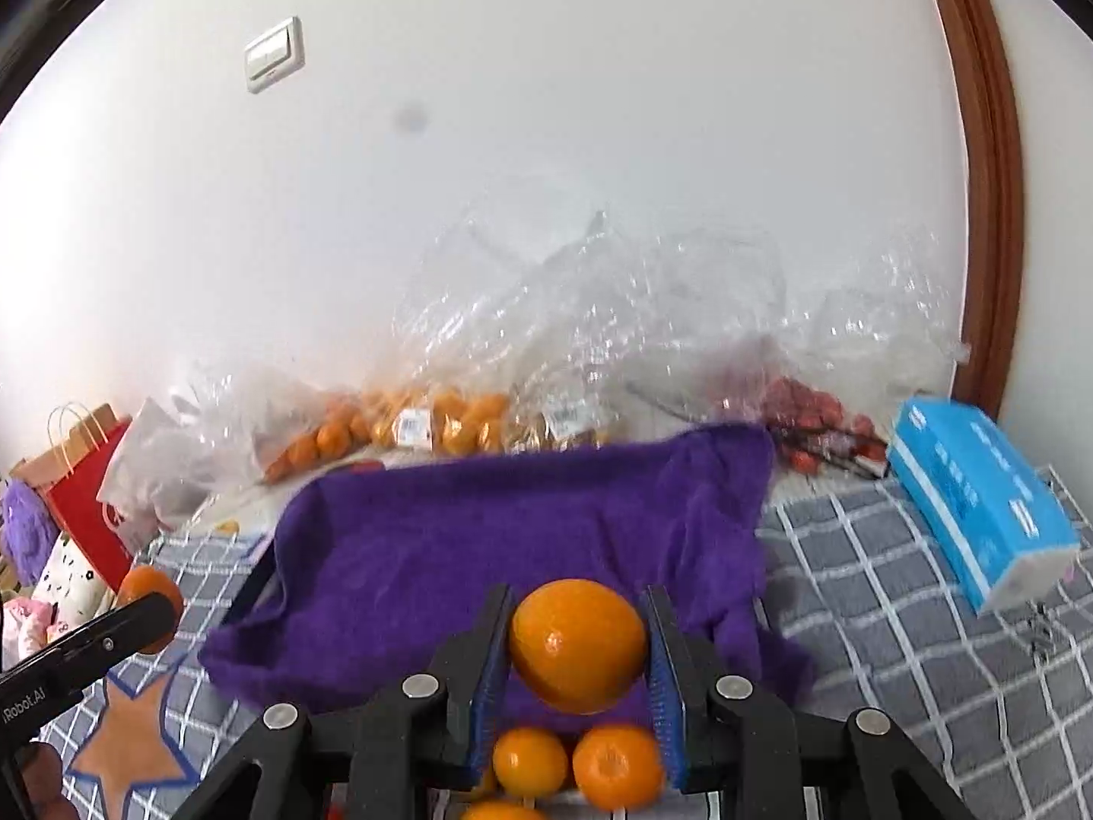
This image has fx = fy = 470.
Prompt: Along the viewing direction, how far away is the tangerine? Measure in cm.
Response: about 9.5 centimetres

Prompt: the tangerine how wide
Measure in cm.
Response: about 3.2 centimetres

Prompt: distance between the blanket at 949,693 and the tangerine at 578,651? Measure in cm.
Response: about 21.5 centimetres

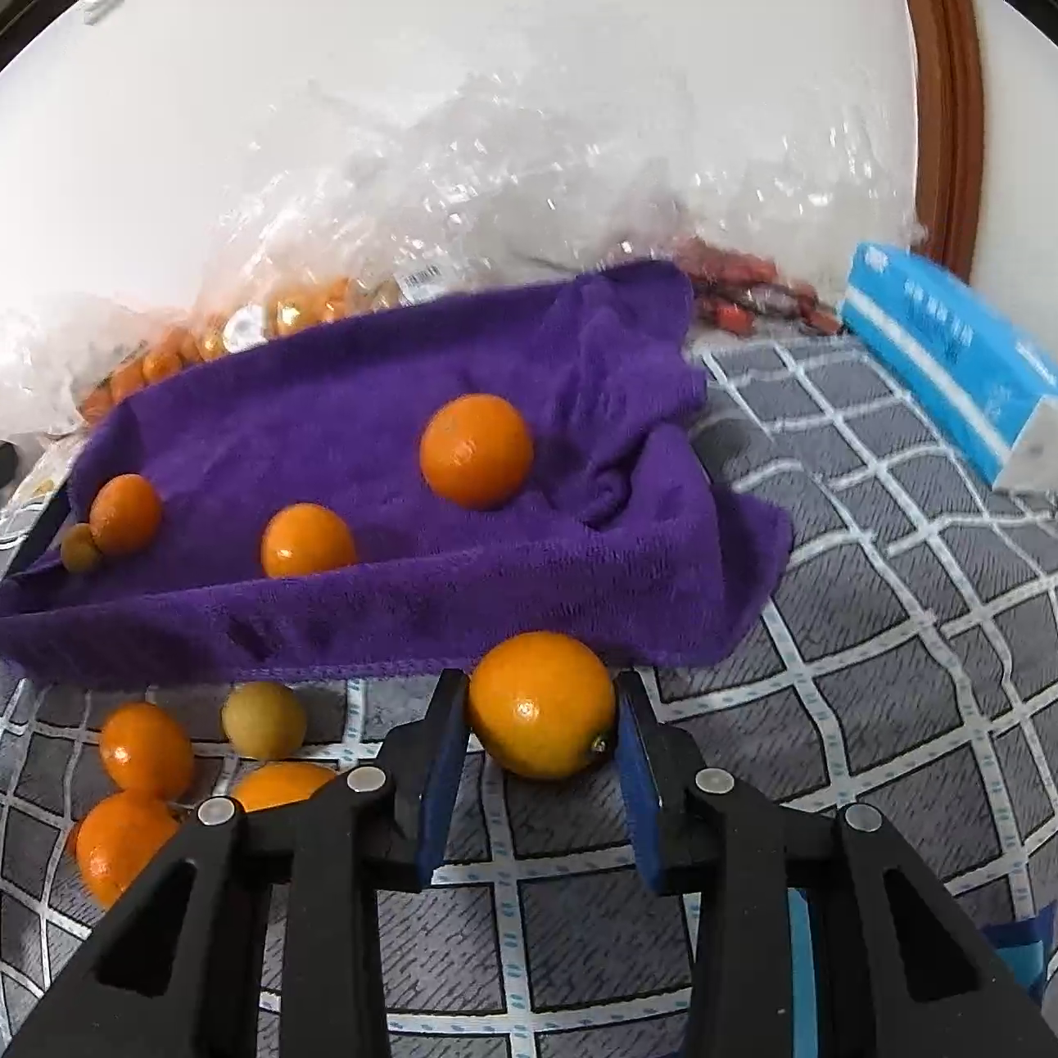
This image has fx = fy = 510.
Prompt: Along the viewing direction, how far away is the towel? Measure in cm.
Response: about 20.9 centimetres

Prompt: the orange how wide
Measure in cm.
Response: about 3.2 centimetres

Prompt: distance between the towel at 368,459 and the orange at 541,715? Measure in cm.
Response: about 15.3 centimetres

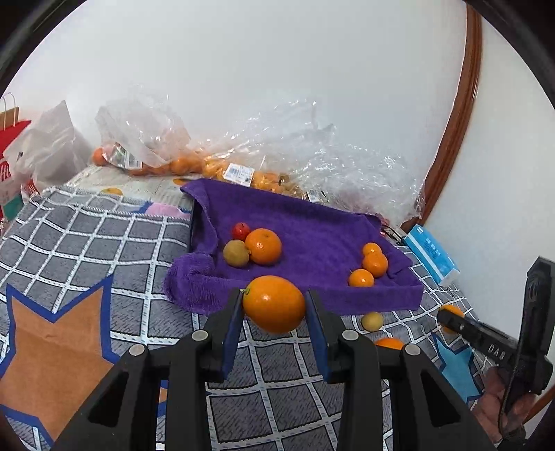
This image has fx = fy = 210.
Prompt: Along the viewing direction, how far away is the large orange? Measure in cm.
Response: about 10.3 centimetres

Prompt: the large orange how wide
Measure in cm.
Response: about 3.5 centimetres

Prompt: distance between the brownish-green fruit at 236,254 and the yellowish fruit at 372,320? Measure in cm.
Response: about 16.3 centimetres

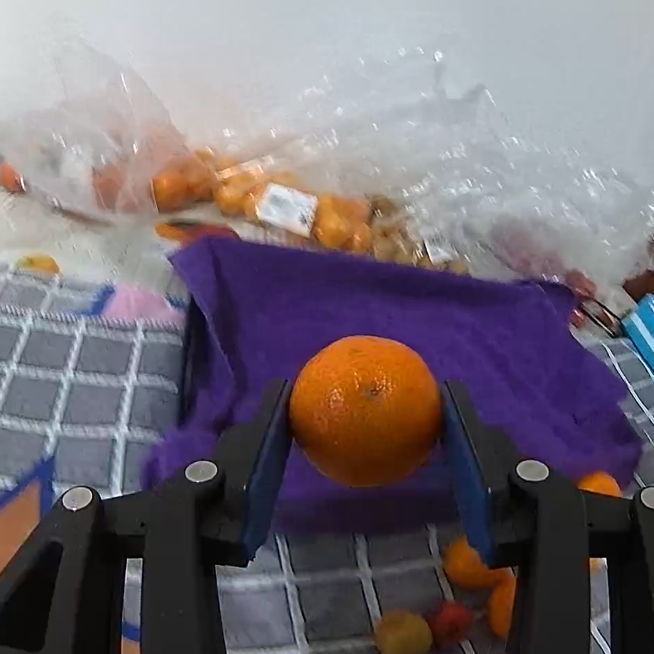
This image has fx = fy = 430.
Prompt: Along the viewing direction, how far away is the orange? Measure in cm.
Response: about 9.9 centimetres

